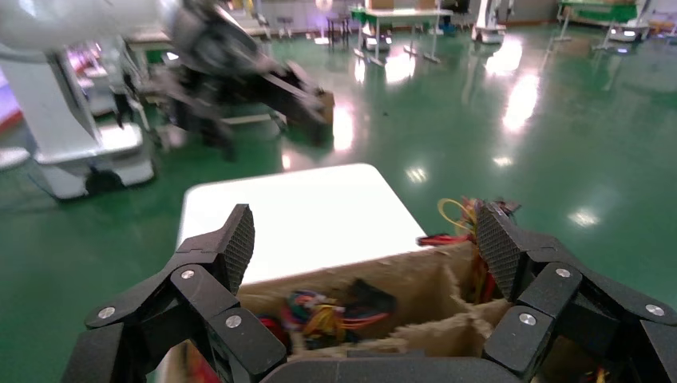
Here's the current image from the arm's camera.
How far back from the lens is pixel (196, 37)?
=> about 313 mm
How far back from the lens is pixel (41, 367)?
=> about 1296 mm
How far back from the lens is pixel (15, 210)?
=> about 2073 mm
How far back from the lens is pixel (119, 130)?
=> about 2188 mm
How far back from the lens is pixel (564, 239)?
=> about 1909 mm
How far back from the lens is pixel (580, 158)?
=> about 2665 mm
